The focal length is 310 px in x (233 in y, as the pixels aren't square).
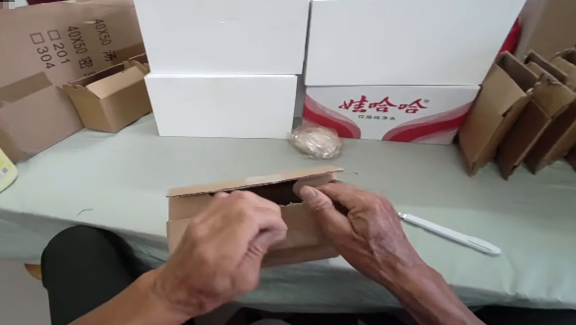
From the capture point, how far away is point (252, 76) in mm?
650

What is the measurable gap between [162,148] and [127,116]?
0.193 meters

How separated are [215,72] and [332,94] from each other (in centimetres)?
27.1

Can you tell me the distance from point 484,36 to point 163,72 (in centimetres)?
63.1

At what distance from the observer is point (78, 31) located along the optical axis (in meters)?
0.644

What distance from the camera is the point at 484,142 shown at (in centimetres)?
64.8

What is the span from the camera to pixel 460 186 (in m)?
0.703

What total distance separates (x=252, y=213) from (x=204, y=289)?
7.7 centimetres

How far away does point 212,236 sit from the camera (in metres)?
0.237

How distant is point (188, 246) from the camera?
24.5 cm

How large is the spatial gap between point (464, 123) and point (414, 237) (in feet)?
1.171

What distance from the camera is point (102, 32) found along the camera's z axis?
2.341ft

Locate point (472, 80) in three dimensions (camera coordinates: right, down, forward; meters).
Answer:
(0.354, -0.220, 0.676)

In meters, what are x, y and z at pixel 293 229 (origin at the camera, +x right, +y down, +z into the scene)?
(0.001, 0.091, 0.355)

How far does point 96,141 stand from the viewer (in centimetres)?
73.6

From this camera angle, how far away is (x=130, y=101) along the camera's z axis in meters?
0.772

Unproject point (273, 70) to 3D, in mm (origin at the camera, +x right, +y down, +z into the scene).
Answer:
(-32, -260, 642)
